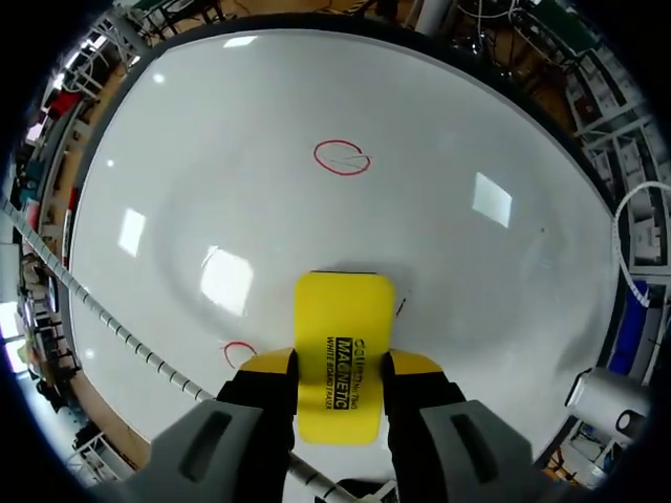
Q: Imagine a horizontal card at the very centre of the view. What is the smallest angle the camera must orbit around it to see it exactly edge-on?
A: 88 deg.
